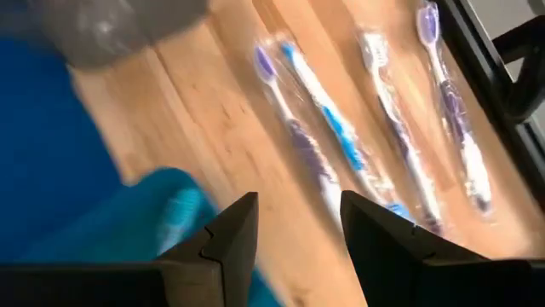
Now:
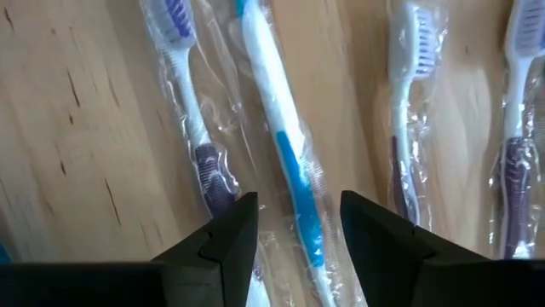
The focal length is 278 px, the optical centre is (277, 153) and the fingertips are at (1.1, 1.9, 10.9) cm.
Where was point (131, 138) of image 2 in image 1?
[255, 127]
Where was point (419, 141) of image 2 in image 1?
[391, 94]
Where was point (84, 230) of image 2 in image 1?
[243, 180]
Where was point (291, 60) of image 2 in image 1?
[320, 74]
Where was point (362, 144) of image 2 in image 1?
[363, 103]
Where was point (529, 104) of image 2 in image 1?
[441, 62]
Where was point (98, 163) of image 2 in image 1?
[242, 144]
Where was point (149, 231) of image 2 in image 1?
[273, 173]
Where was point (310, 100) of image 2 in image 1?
[332, 88]
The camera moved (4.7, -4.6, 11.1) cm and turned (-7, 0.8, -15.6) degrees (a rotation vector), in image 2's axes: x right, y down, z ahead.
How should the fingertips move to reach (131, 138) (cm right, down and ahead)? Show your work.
Match in image 1: (255, 127)
Lens distortion: small
With the camera's turn undone = (255, 127) rotated by (7, -0.8, 15.6) degrees = (263, 87)
Disparity in x = 263 − 131 = 132 px
Pixels from centre = 263 − 277 = -14 px
Depth = (focal length × move right − pixels from centre × move ahead) ÷ disparity = (278 × 4.7 − (-14) × 11.1) ÷ 132 = (1306.6 − (-155.4)) ÷ 132 = 1462 ÷ 132 = 11.1 cm
Right of the camera = (x − centre x) × depth ÷ focal length = (131 − 277) × 11.1 ÷ 278 = -5.8 cm
Down from the camera = (y − centre y) × depth ÷ focal length = (138 − 153) × 11.1 ÷ 278 = -0.6 cm
From the fingertips = (right, down, depth) − fingertips = (-5.8, -0.6, 11.1) − (1.1, 1.9, 10.9) = (-6.9, -2.5, 0.2) cm
Is that point where the fingertips would close? no
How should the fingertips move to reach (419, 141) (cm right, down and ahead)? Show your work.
Match in image 1: (391, 94)
Lens distortion: small
With the camera's turn undone = (391, 94) rotated by (7, -0.8, 15.6) degrees = (406, 92)
Disparity in y = 92 − 141 = -49 px
Pixels from centre = 92 − 153 = -61 px
Depth = (focal length × move down − pixels from centre × move ahead) ÷ disparity = (278 × (-4.6) − (-61) × 11.1) ÷ (-49) = (-1278.8 − (-677.1)) ÷ (-49) = -601.7 ÷ (-49) = 12.3 cm
Right of the camera = (x − centre x) × depth ÷ focal length = (419 − 277) × 12.3 ÷ 278 = 6.3 cm
Down from the camera = (y − centre y) × depth ÷ focal length = (141 − 153) × 12.3 ÷ 278 = -0.5 cm
From the fingertips = (right, down, depth) − fingertips = (6.3, -0.5, 12.3) − (1.1, 1.9, 10.9) = (5.2, -2.4, 1.4) cm
Is that point where the fingertips would close? no
